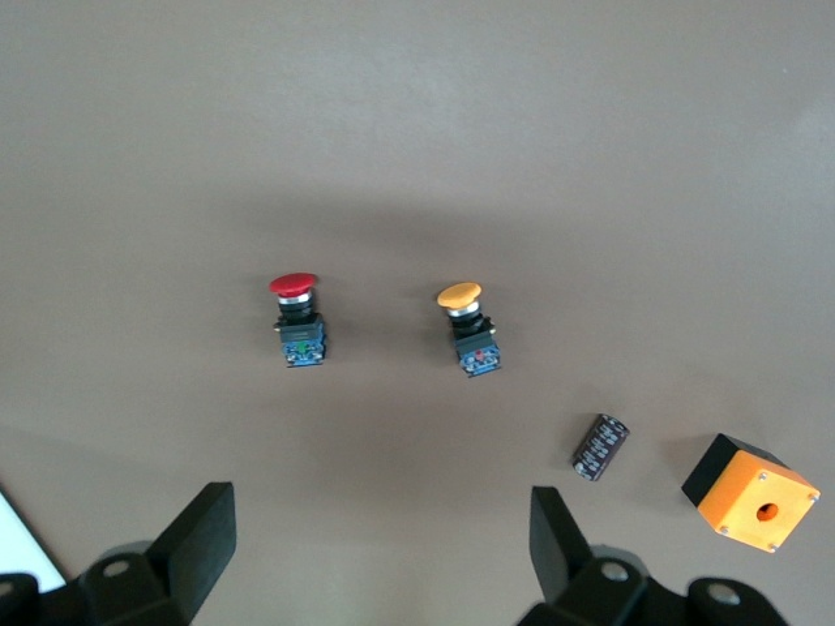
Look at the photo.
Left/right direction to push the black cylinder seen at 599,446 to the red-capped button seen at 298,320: left.
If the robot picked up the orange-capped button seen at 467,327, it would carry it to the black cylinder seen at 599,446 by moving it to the right in the frame.
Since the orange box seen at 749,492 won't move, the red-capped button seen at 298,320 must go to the right in the image to meet it.
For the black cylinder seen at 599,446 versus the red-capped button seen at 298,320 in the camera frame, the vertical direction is down.
